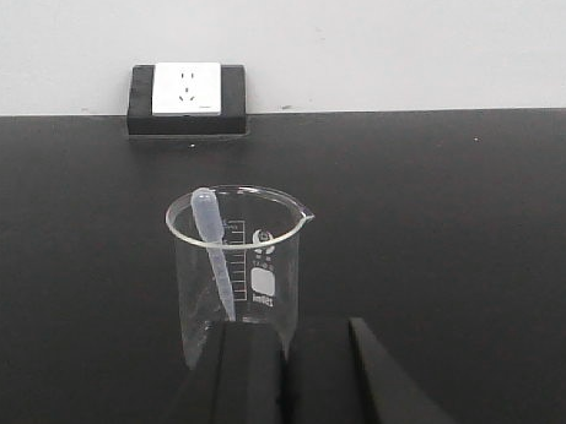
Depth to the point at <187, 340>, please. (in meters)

0.349 m.

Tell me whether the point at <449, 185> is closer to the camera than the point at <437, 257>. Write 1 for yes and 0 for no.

0

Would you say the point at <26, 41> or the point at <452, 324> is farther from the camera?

The point at <26, 41>.

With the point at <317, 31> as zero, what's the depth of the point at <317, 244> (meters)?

-0.308 m.

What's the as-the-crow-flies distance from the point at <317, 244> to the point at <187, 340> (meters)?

0.179 m.

